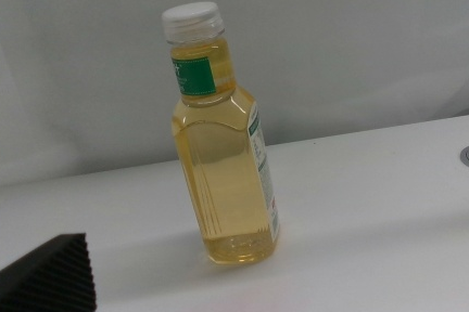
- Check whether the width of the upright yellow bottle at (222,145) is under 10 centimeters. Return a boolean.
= true
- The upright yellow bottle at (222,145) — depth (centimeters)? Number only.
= 33.8
